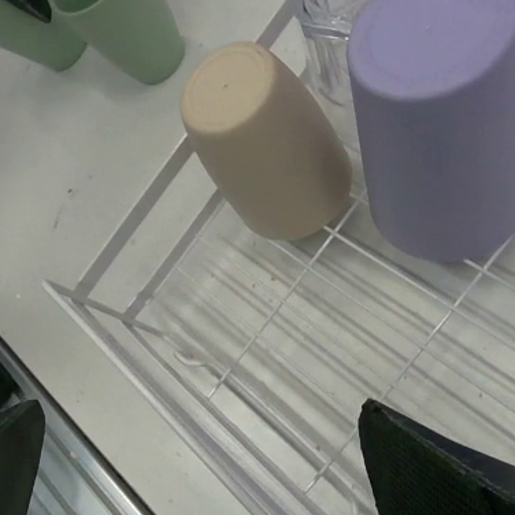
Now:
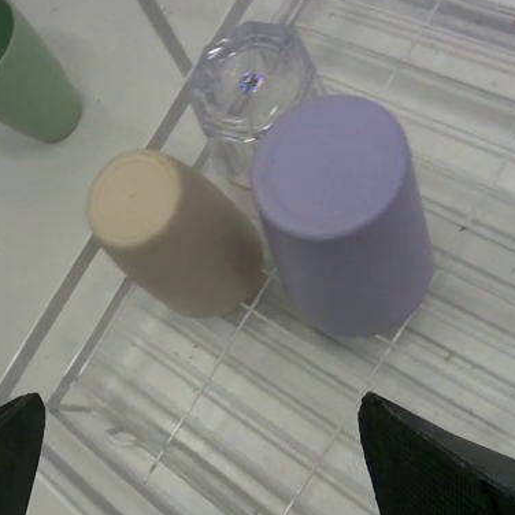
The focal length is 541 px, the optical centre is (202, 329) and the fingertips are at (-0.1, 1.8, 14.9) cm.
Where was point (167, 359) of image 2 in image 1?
[244, 290]
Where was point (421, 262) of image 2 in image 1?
out of view
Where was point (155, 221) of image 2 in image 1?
[245, 107]
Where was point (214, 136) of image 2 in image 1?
[313, 35]
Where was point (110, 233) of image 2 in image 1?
[199, 120]
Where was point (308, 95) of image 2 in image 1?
out of view
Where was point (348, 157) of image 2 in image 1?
[454, 17]
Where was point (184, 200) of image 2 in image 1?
[276, 86]
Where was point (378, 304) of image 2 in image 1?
[469, 213]
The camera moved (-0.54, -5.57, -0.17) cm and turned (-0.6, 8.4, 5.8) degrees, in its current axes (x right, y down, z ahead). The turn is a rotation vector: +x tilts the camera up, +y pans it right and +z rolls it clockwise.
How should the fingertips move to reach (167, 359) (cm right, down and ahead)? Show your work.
Match in image 1: (244, 290)
Lens distortion: small
Corrected for the turn = (244, 290) rotated by (0.6, -8.4, -5.8) degrees = (160, 284)
Parallax in y = 284 − 359 = -75 px
Pixels from centre = 284 − 329 = -45 px
Depth = (focal length × move down − pixels from centre × move ahead) ÷ parallax = (541 × (-5.57) − (-45) × (-0.17)) ÷ (-75) = (-3013.37 − 7.65) ÷ (-75) = -3021.02 ÷ (-75) = 40.3 cm
Right of the camera = (x − centre x) × depth ÷ focal length = (167 − 202) × 40.3 ÷ 541 = -2.6 cm
Down from the camera = (y − centre y) × depth ÷ focal length = (359 − 329) × 40.3 ÷ 541 = 2.2 cm
Offset = (right, down, depth) − fingertips = (-2.6, 2.2, 40.3) − (-0.1, 1.8, 14.9) = (-2.5, 0.4, 25.4) cm
Would the fingertips close on that exact spot? no
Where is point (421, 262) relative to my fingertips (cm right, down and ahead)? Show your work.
Match in image 1: out of view, so can't triangulate
Depth by eye ≈ 26.1 cm
Right of the camera = (x − centre x) × depth ÷ focal length = (421 − 202) × 26.1 ÷ 541 = 10.6 cm
Down from the camera = (y − centre y) × depth ÷ focal length = (262 − 329) × 26.1 ÷ 541 = -3.2 cm
Offset = (right, down, depth) − fingertips = (10.6, -3.2, 26.1) − (-0.1, 1.8, 14.9) = (10.7, -5.0, 11.2) cm
Would the fingertips close on that exact spot? no
